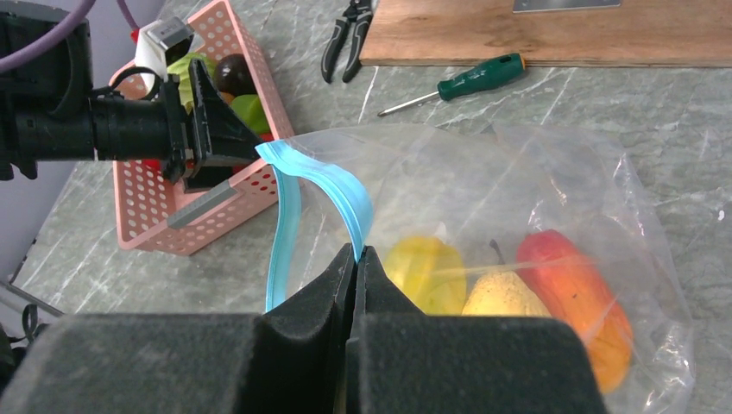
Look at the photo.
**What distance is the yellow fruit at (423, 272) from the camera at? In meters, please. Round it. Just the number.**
0.25

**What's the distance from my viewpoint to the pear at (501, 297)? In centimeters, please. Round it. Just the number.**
24

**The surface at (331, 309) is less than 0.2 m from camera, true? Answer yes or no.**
Yes.

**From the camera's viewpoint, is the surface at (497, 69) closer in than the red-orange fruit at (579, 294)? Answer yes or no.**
No.

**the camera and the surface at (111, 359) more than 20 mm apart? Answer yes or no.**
Yes.

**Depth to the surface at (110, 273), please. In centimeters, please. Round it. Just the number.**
50

